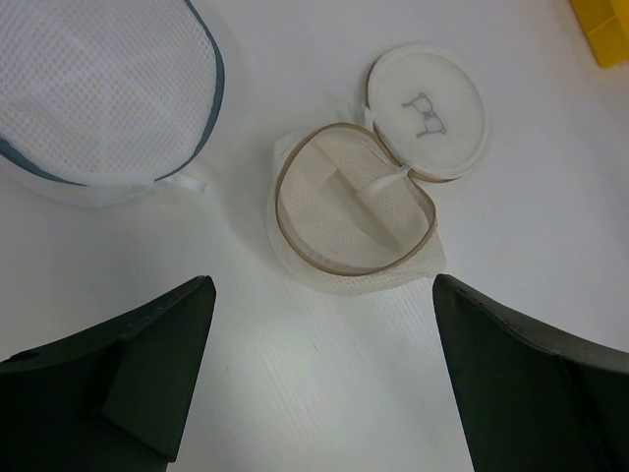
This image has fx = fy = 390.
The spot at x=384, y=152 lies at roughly 40.0 cm from the camera.
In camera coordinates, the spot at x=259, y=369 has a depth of 36.5 cm.
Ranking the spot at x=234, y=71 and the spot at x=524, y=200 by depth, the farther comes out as the spot at x=524, y=200.
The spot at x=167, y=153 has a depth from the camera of 28.6 cm.
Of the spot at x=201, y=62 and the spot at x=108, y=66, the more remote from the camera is the spot at x=201, y=62.
